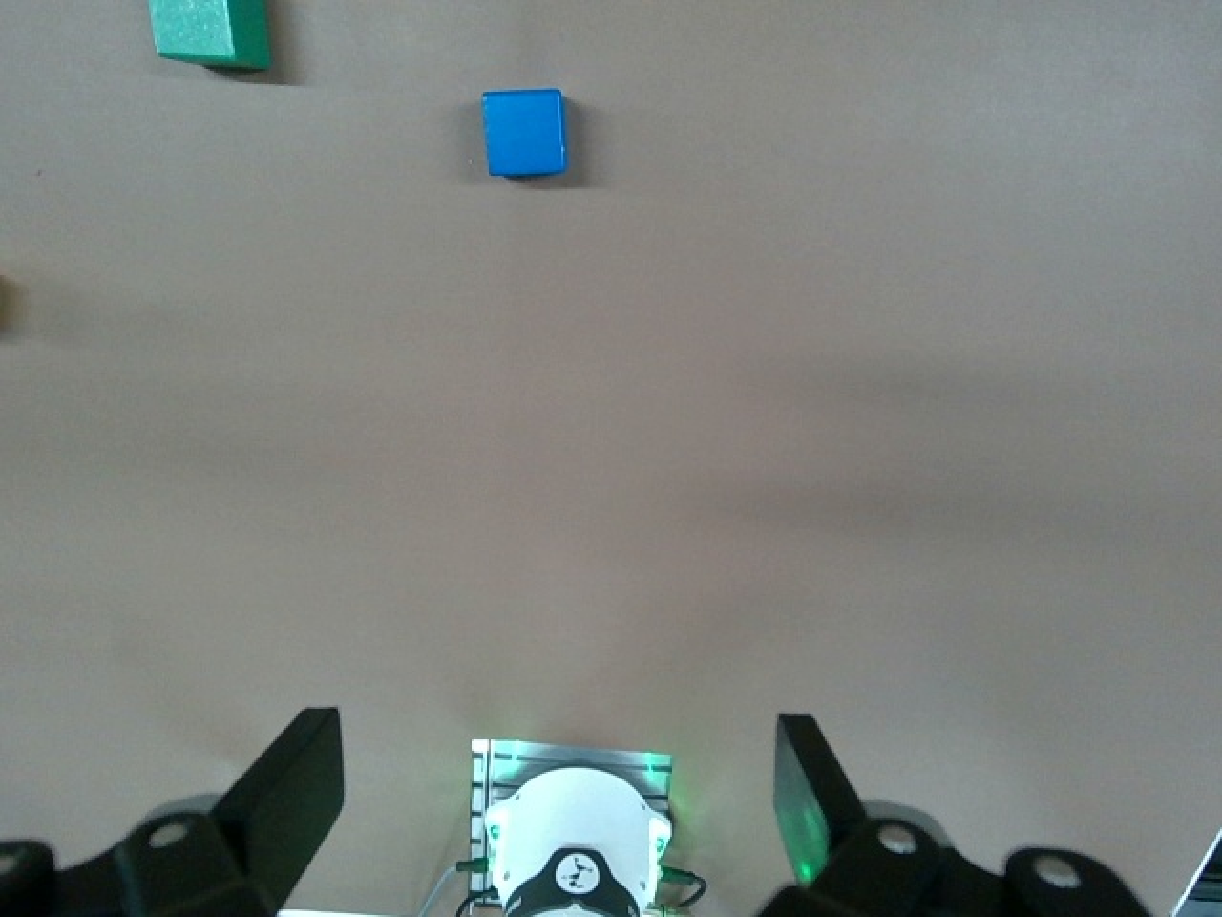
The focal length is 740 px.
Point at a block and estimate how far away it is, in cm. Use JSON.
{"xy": [524, 119], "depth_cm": 46.9}
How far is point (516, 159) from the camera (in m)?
0.478
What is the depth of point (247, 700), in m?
0.700
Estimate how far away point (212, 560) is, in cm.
64.3
